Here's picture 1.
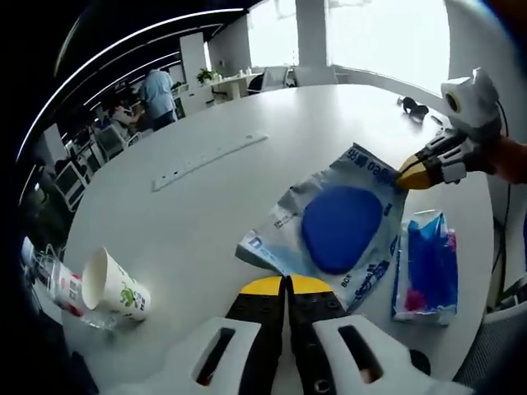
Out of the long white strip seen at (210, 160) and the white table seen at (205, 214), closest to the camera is the white table.
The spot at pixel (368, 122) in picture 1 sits 47.3 cm from the camera.
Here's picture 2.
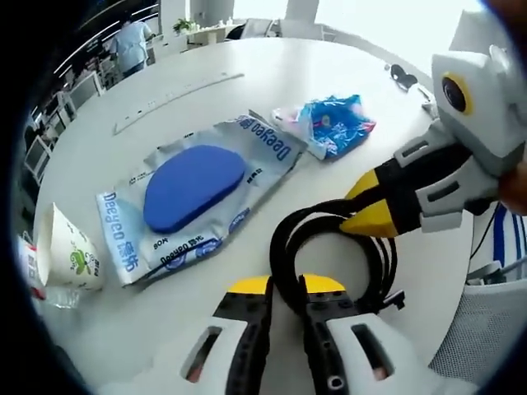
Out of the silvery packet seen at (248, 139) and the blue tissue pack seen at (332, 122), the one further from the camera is the blue tissue pack.
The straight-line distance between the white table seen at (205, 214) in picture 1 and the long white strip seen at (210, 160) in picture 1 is 15.9 cm.
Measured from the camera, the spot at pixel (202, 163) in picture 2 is 15.4 cm away.
